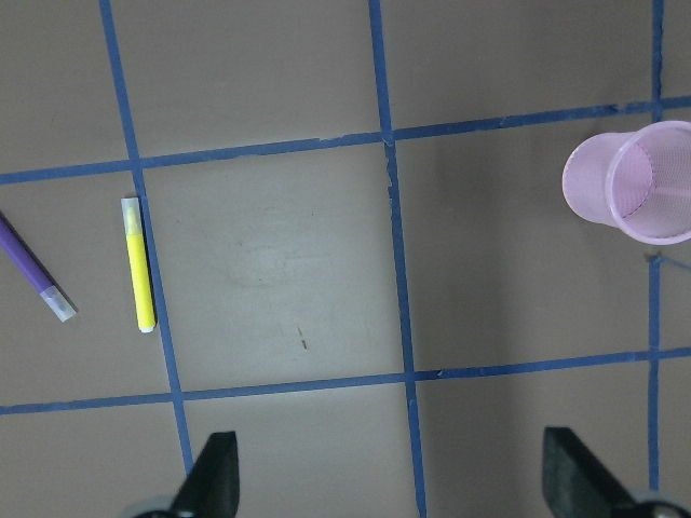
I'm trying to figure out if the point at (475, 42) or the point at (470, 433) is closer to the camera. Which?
the point at (475, 42)

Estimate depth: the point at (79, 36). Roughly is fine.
approx. 18 inches

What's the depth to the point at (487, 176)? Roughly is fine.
approx. 18 inches

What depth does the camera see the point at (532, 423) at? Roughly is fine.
approx. 20 inches

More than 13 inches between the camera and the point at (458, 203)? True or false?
true

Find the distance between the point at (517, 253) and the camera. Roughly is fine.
approx. 19 inches

